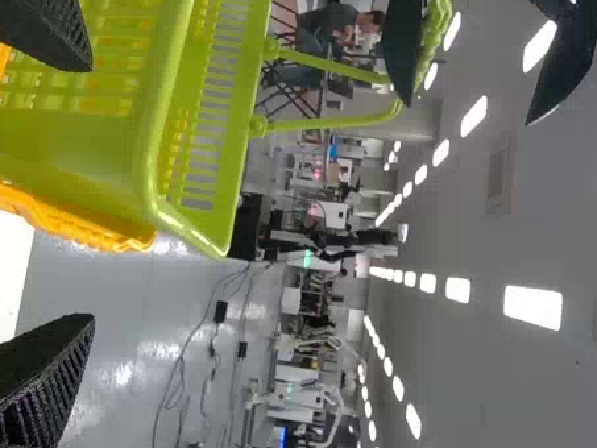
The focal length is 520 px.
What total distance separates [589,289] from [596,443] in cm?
94.0

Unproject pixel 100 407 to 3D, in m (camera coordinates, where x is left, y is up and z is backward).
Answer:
(0.976, -0.907, -2.606)

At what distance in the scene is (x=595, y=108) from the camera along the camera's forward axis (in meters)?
3.632

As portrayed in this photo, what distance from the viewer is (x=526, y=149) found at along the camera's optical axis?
4885mm

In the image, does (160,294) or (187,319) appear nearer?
(160,294)

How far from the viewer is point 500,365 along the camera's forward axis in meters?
5.009

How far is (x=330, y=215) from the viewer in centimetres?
783.8

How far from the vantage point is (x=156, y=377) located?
132.25 inches

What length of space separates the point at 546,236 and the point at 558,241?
0.796 ft

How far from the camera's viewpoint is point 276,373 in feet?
30.085

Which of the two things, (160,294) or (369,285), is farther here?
(369,285)

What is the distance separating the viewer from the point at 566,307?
3.793 meters

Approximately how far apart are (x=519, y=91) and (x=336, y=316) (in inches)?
204.82

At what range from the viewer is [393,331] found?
8.937m

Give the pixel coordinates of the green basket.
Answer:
[165, 49]

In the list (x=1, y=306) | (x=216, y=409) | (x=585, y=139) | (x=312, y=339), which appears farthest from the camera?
(x=312, y=339)

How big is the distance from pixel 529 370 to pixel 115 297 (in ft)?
11.152

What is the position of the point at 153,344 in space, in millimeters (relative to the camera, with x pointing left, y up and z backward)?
(894, -741, -3243)
